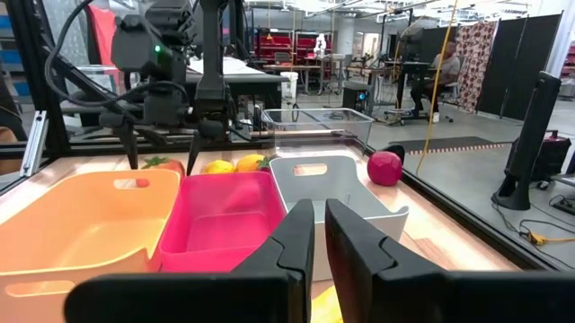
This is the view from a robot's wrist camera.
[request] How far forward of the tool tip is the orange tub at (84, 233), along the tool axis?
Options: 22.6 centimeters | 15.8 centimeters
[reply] 22.6 centimeters
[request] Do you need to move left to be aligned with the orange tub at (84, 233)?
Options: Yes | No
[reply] Yes
